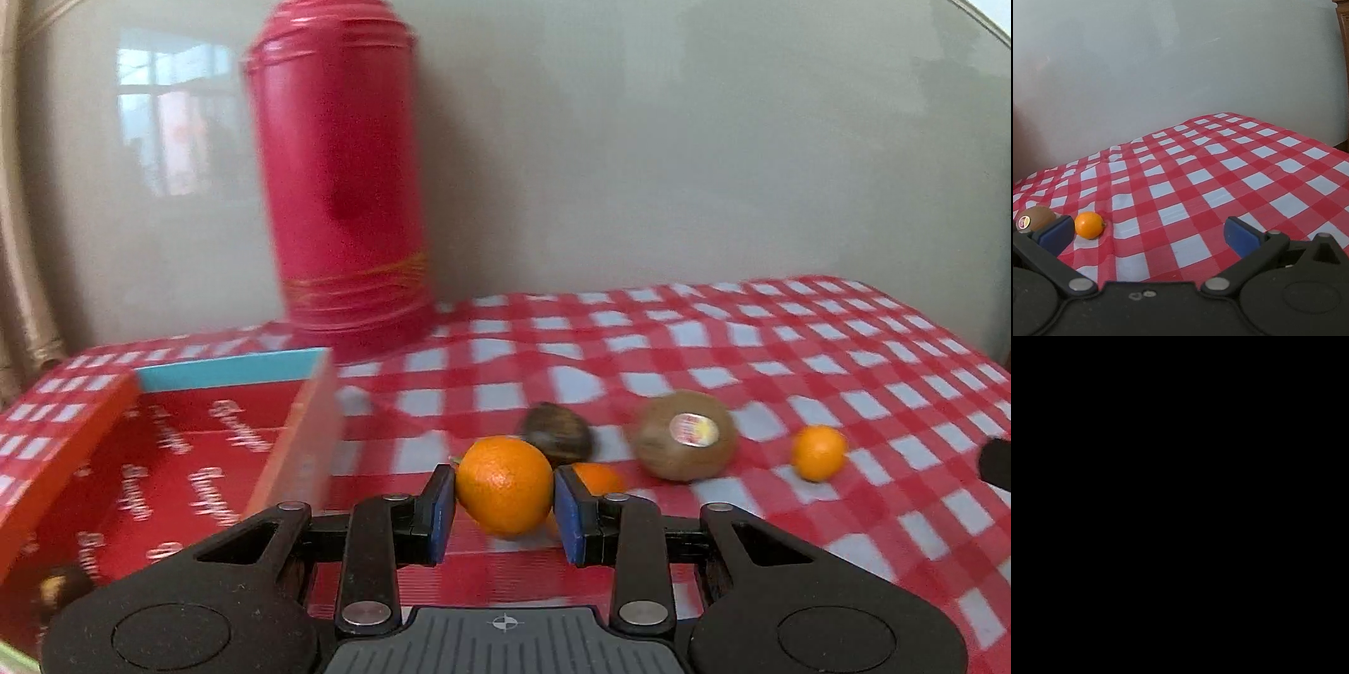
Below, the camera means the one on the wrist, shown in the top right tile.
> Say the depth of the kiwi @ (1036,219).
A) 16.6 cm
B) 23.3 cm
B)
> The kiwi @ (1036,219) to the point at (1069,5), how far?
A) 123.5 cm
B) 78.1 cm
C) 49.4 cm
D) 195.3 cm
C)
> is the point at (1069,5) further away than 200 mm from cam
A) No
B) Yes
B)
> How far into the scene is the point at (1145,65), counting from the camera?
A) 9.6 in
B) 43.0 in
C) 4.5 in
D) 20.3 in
D)
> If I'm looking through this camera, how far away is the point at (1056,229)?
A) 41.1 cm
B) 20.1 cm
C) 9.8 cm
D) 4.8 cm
C)
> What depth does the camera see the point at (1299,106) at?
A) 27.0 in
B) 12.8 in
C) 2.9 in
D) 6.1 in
A)
